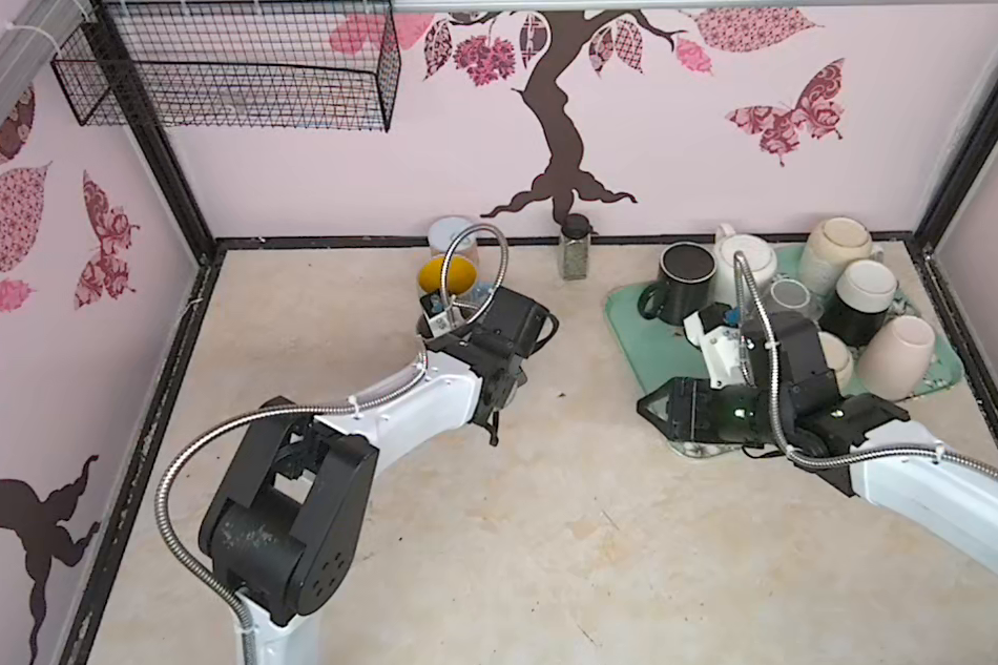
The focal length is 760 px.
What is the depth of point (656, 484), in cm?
96.7
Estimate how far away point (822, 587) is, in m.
0.889
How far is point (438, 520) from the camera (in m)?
0.940
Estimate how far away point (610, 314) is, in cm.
112.8
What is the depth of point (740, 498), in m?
0.958
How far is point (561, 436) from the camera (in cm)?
101.8
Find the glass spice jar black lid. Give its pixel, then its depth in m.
(576, 229), 1.129 m
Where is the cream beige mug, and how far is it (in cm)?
(838, 241), 110.6 cm
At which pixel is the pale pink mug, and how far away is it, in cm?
(901, 357), 98.8 cm
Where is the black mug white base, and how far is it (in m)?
(865, 292), 1.034 m
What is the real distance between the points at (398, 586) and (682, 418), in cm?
39.2
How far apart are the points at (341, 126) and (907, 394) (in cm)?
82.1
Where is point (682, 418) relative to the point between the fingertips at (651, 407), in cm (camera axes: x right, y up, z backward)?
1.8, -0.1, 8.7
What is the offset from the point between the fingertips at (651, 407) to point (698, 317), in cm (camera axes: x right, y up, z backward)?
4.1, 10.2, 5.2
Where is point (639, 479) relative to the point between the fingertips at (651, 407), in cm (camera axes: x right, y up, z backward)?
0.0, -10.5, -10.3
